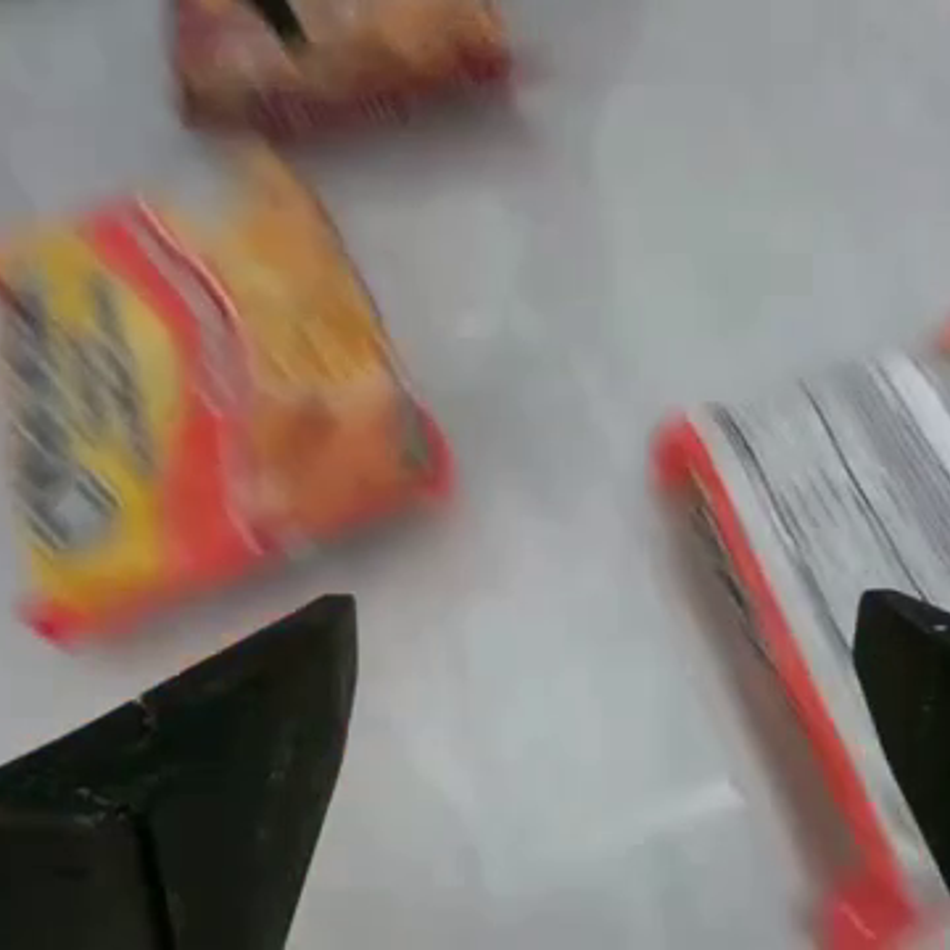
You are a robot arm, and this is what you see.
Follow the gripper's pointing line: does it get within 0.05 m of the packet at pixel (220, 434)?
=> nope
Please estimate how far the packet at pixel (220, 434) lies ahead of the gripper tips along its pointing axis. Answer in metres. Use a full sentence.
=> Along where the gripper points, the separation between its tips and the packet at pixel (220, 434) is 0.121 m.
